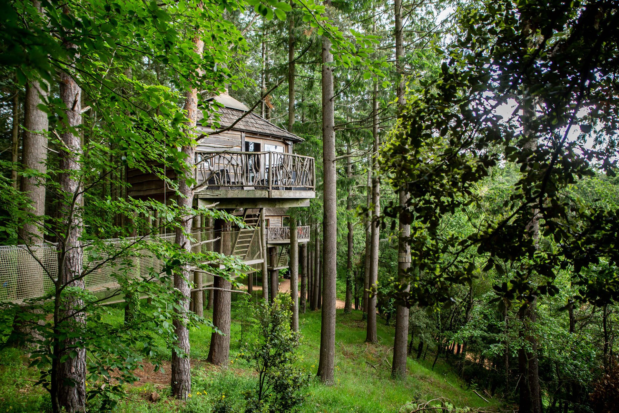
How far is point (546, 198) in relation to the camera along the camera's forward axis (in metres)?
2.18

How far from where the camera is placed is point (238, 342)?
13.2 metres

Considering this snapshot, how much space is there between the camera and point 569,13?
209 cm

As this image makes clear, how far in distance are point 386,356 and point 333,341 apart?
6.50 metres

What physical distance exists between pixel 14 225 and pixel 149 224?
4.19ft

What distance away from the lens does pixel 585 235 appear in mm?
2055

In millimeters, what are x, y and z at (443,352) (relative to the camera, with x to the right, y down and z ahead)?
(8587, 9350, 20922)

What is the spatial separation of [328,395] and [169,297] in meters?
6.84

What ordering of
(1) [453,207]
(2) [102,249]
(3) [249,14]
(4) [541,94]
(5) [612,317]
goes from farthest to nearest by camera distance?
(3) [249,14] > (5) [612,317] > (2) [102,249] > (1) [453,207] > (4) [541,94]

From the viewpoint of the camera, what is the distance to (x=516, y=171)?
96.4 inches

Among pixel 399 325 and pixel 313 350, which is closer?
pixel 399 325

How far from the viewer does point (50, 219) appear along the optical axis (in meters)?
3.70

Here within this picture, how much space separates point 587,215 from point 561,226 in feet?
0.79

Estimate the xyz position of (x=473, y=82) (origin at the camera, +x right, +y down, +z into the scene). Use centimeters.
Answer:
(110, -83, 220)

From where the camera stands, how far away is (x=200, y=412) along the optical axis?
627cm

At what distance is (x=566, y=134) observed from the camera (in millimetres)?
1937

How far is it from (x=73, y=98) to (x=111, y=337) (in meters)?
3.44

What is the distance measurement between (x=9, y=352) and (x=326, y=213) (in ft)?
25.8

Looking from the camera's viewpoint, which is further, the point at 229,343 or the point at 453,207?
the point at 229,343

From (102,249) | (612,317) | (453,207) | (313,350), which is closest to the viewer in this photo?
(453,207)

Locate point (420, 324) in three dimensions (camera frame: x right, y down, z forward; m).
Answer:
(5.63, 5.98, 16.64)

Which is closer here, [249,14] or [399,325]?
[399,325]

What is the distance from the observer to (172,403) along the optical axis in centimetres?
656
